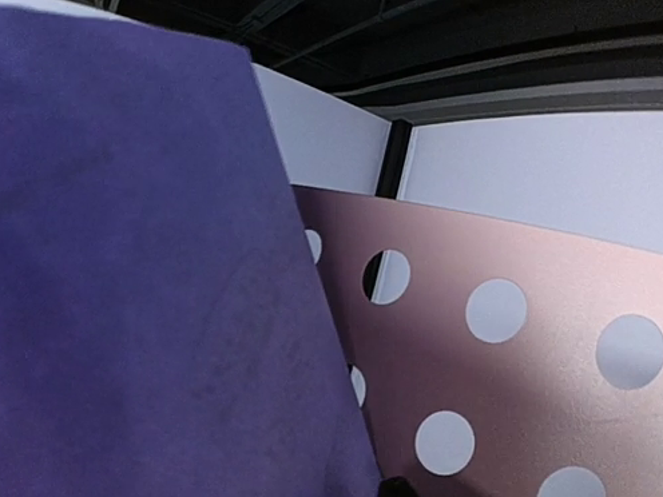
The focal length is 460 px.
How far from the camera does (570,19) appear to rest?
6.252 feet

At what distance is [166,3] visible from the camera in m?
2.794

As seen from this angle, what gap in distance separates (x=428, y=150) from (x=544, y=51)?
1.752 metres

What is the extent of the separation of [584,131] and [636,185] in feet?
0.340

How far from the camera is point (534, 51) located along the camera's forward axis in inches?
81.21

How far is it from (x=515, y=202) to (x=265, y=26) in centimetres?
311.4

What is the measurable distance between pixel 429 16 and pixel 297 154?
238.0 cm

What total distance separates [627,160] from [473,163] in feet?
0.817

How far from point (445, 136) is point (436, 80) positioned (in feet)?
7.240

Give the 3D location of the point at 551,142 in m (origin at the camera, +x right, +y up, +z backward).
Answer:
(0.294, 0.143, -0.555)

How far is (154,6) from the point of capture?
110.45 inches

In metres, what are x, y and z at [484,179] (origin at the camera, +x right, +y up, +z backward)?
(0.226, 0.102, -0.649)

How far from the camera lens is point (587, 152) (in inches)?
20.01

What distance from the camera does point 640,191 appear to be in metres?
0.443

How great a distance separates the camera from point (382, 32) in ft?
9.708

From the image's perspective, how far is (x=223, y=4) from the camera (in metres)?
2.912

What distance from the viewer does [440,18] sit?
8.490 feet

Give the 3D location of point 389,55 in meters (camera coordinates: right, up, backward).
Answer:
(0.425, 1.372, -3.059)
